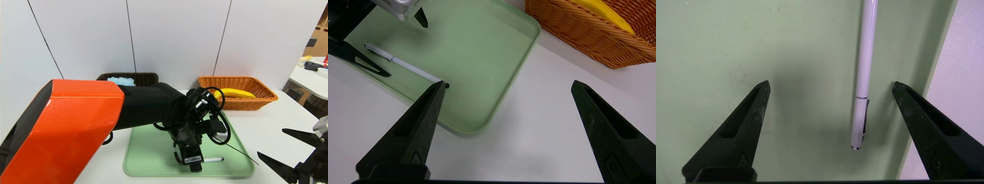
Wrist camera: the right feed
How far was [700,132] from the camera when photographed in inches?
5.94

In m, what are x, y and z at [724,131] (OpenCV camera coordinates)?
(-0.043, 0.017, 0.074)

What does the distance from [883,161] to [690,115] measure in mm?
172

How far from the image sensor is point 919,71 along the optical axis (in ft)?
0.351

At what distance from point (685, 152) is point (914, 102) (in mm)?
206

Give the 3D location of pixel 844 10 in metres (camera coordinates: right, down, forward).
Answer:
(0.015, -0.050, 0.100)

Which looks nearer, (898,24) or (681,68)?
(898,24)

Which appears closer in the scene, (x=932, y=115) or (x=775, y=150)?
(x=932, y=115)

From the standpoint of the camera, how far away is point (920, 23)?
9.7 cm

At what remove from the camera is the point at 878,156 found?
0.441ft

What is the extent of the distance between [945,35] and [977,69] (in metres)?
0.031

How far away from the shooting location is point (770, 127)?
0.139m

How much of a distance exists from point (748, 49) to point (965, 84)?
0.149 m

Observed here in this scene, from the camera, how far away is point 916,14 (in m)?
0.096

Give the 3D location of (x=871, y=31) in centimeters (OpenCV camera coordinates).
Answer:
(3.1, -3.6, 9.7)

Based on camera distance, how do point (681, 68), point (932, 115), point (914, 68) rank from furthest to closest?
point (681, 68)
point (914, 68)
point (932, 115)

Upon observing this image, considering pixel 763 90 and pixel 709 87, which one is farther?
pixel 709 87

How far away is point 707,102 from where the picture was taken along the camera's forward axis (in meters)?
0.139

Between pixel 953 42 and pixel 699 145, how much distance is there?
221 mm

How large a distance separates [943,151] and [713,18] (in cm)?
15.4

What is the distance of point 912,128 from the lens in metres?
0.093

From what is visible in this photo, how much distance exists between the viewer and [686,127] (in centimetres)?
15.1

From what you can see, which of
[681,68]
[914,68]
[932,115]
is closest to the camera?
[932,115]
